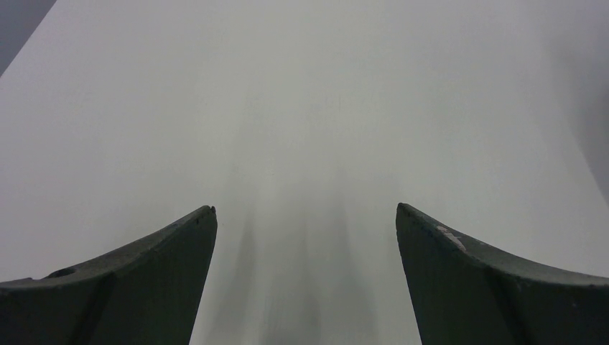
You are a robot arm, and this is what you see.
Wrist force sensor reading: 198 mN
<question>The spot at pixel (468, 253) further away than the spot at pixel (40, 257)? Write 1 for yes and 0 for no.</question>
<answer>0</answer>
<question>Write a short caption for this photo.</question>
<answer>Gripper over a bare pale surface</answer>
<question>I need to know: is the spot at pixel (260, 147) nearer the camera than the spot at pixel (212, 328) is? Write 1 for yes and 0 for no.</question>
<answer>0</answer>
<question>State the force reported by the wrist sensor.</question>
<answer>The wrist force sensor reports 198 mN.</answer>
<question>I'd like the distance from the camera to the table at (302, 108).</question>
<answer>Around 26 centimetres</answer>
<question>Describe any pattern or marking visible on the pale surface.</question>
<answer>The surface is plain, with only faint, blurry darker streaks toward the bottom of the view.</answer>
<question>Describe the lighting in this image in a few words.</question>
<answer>Dim, soft and greyish</answer>
